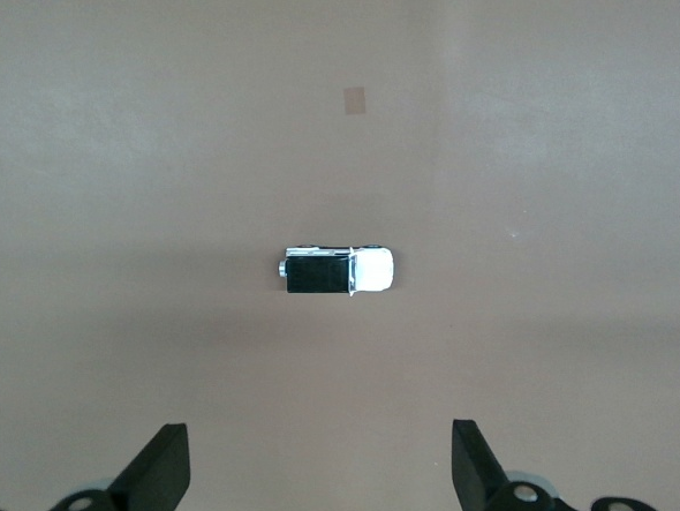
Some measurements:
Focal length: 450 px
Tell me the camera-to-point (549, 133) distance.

511 mm.

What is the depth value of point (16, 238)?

563 mm.

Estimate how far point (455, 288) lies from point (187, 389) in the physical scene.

371 mm.

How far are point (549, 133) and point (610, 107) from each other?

73 mm.

